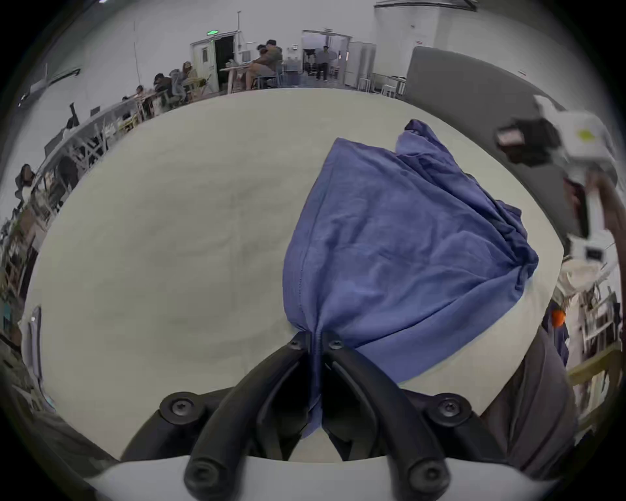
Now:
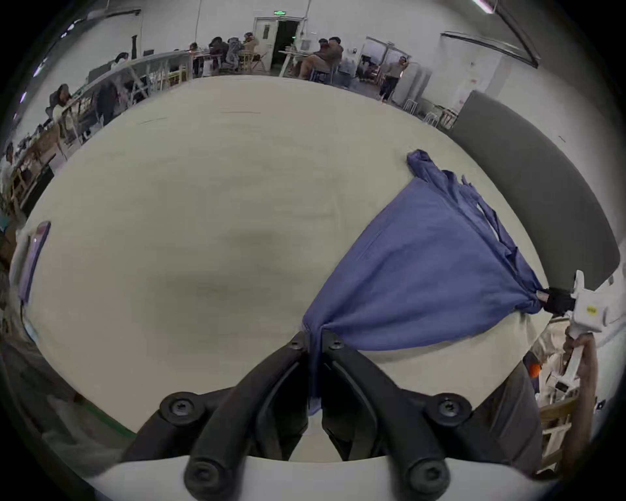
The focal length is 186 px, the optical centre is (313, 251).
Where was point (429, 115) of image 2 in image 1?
[384, 88]
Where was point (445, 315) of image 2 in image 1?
[410, 327]
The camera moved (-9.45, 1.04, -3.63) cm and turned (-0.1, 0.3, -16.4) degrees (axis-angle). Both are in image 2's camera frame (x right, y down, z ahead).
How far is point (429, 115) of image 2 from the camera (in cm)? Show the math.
In image 1: (384, 88)
Lens distortion: too large to triangulate
Depth ≈ 380.0 cm
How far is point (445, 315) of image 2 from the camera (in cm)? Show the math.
In image 1: (410, 327)
Lens distortion: too large to triangulate
Depth ≈ 17.5 cm
